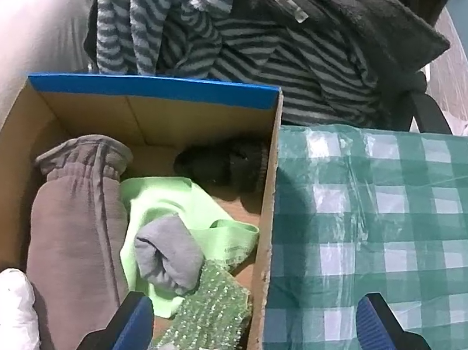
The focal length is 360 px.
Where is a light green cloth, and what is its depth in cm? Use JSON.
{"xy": [174, 202], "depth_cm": 33.1}
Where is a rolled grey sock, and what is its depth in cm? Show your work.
Pixel: (168, 251)
Edges: (145, 224), (191, 292)
Apparent span = √((191 − 145)² + (292 − 224)²) = 82 px
True span ≈ 6.7 cm
Depth = focal length × true span / apparent span = 360 × 6.7 / 82 = 29.4 cm
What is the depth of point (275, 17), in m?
0.43
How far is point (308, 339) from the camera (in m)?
0.30
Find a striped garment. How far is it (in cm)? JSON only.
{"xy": [197, 33], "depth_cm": 47.7}
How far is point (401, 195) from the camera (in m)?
0.35
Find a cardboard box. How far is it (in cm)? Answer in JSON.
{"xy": [261, 324], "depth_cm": 19.4}
